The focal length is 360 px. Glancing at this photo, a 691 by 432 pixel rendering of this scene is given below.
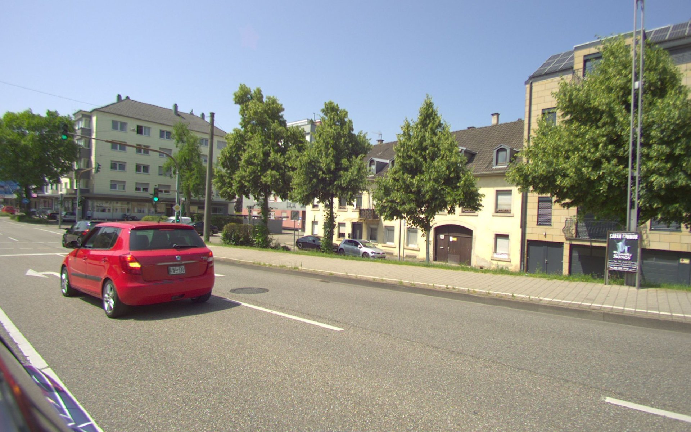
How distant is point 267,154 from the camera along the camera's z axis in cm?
2497

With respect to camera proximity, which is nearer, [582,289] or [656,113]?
[582,289]

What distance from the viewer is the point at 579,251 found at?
21.0 m

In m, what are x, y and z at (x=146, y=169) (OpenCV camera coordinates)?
(-30.19, -6.91, 55.94)

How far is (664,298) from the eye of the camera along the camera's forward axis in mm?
6933

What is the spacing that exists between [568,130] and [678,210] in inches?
165

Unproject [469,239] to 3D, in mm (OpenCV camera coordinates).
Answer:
(9282, 1695, 25769)

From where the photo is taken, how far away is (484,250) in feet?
80.7

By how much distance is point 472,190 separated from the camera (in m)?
14.0

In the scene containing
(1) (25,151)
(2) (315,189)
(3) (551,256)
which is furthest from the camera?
(1) (25,151)

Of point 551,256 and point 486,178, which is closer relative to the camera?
point 551,256

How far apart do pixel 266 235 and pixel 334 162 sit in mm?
9250

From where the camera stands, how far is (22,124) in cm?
4371

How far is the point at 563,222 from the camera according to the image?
21339 millimetres

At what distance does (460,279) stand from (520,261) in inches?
618

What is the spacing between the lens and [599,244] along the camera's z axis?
18775mm

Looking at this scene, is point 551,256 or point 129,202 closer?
point 551,256

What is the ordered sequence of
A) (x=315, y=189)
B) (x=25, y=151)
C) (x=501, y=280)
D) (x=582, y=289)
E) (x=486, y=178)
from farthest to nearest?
(x=25, y=151) > (x=486, y=178) > (x=315, y=189) > (x=501, y=280) > (x=582, y=289)

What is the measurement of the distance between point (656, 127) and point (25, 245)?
28519mm

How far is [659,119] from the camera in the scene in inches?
366

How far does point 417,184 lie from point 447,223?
523 inches

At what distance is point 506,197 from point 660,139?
14683mm

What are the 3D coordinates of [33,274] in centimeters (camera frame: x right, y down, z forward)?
(-860, 163, 1006)
